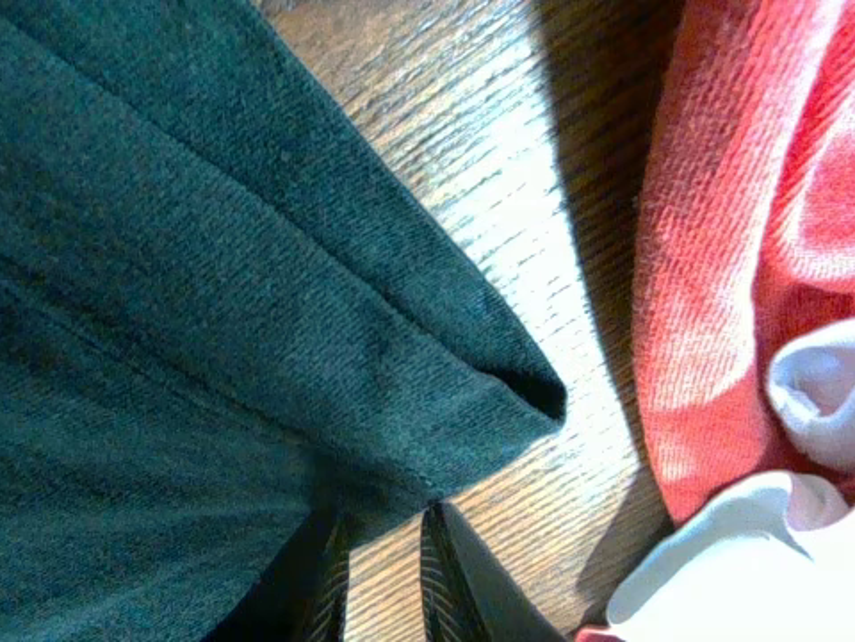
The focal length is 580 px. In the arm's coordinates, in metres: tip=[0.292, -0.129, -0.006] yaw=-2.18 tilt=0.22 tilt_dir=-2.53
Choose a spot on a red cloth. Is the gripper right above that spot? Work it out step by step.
Red cloth: pixel (798, 230)
Where the gripper would land: (381, 529)
Gap right in the image ≈ 0.052 m
Gap up in the image ≈ 0.051 m
Image right, in the arm's axes = (cos(yaw), sin(yaw)) = (cos(-2.18), sin(-2.18)) = (-0.572, -0.820)
Image up, in the arm's axes = (-sin(yaw), cos(yaw)) = (0.820, -0.572)
Move = gap right × image right + gap up × image up = 0.052 × (-0.572, -0.820) + 0.051 × (0.820, -0.572) = (0.012, -0.072) m
Target = tip + move = (0.292, -0.129) + (0.012, -0.072) = (0.304, -0.201) m
Distance to move = √(0.012² + (-0.072)²) = 0.073 m
Lined up (within 0.02 m)? 0.073 ≥ 0.02, so no
